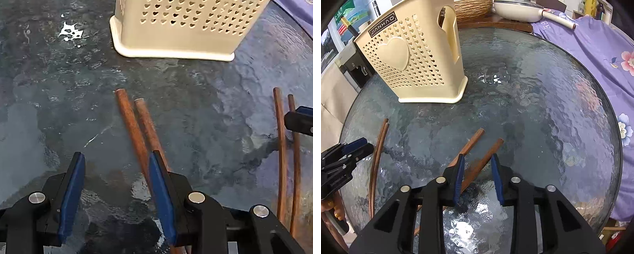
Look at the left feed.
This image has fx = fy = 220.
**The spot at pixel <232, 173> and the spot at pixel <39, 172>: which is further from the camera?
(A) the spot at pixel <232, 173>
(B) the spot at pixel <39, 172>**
(A) the spot at pixel <232, 173>

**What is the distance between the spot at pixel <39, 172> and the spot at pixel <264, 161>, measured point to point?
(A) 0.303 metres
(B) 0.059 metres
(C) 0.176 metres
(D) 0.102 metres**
(C) 0.176 metres

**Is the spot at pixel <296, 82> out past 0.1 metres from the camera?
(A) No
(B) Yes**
(B) Yes

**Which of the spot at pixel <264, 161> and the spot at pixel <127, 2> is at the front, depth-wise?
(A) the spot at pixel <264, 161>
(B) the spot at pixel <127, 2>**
(B) the spot at pixel <127, 2>

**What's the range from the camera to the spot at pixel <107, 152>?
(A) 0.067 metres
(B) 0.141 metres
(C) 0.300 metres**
(B) 0.141 metres

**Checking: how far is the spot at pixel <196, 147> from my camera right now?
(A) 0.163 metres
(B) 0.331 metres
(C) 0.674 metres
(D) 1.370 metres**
(A) 0.163 metres

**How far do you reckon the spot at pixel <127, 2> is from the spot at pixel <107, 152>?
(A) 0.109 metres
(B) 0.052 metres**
(A) 0.109 metres

